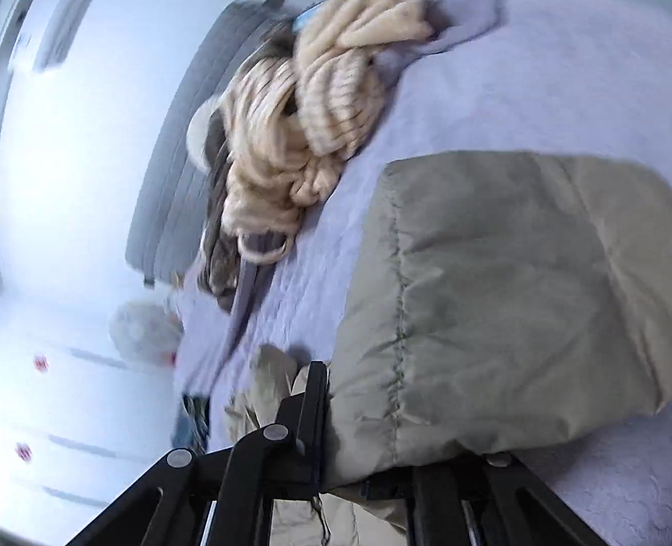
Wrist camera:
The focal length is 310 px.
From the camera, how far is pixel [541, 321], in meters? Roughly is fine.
0.09 meters.
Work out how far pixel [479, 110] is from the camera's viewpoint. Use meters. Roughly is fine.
0.27 meters.
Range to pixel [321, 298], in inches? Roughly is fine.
18 inches.
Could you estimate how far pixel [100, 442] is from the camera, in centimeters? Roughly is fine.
136 centimeters.
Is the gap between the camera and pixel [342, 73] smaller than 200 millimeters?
No.
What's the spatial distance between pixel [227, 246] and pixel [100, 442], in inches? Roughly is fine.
75 inches.
